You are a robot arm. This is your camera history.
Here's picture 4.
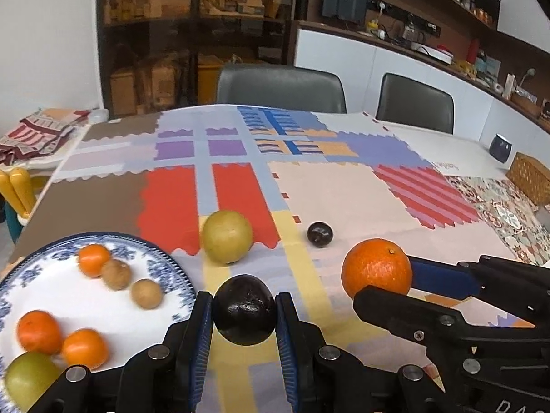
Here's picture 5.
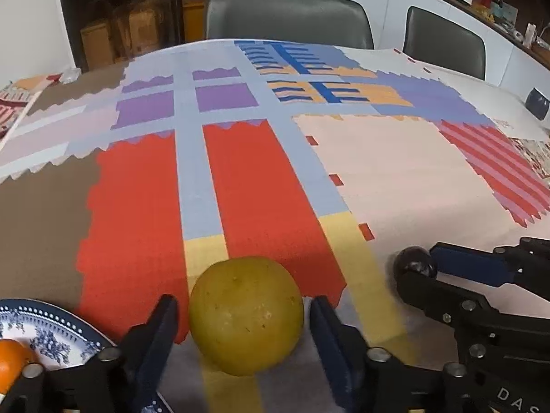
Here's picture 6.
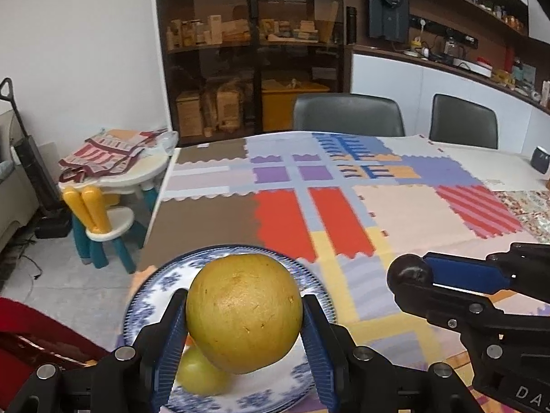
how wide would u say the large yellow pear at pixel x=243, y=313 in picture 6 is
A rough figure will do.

about 0.05 m

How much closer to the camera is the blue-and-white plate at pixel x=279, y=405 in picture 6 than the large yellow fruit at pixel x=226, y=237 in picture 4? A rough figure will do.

0.05 m

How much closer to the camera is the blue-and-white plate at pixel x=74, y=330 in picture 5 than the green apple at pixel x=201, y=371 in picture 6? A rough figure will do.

0.08 m

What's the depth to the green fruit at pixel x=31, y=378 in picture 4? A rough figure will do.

about 0.12 m

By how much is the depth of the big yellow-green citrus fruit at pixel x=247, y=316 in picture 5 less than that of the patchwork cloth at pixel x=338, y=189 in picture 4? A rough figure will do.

0.29 m

